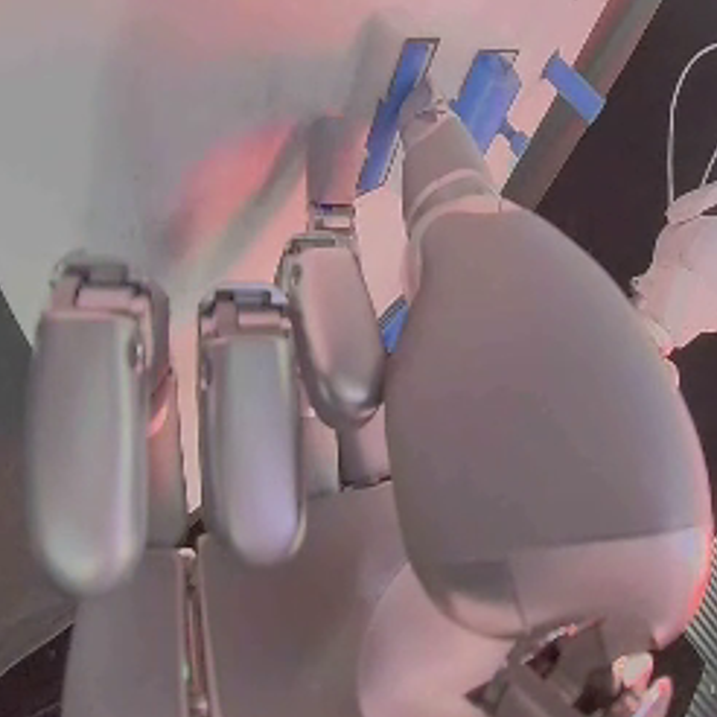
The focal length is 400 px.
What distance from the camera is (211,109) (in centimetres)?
8.7

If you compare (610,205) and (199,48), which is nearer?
(199,48)

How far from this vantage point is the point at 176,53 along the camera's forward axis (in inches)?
2.75

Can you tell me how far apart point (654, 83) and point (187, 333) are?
78.9cm

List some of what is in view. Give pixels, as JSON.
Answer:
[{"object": "blue blocks", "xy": [400, 112]}]

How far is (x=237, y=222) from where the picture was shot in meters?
0.125

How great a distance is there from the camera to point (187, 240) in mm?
115

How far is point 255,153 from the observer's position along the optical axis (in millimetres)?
109

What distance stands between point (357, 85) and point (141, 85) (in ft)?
0.236

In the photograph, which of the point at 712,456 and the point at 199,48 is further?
the point at 712,456

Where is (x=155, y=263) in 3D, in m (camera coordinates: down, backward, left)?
(-0.021, -0.111, 0.062)

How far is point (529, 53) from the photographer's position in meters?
0.187

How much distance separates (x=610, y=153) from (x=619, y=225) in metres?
0.125

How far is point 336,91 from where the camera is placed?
0.113 metres

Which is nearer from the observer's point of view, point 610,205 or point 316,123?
point 316,123

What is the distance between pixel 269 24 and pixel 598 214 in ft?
2.643

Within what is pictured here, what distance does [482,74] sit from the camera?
0.123 metres

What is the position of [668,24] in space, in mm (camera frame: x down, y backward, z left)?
(-442, -441, -544)
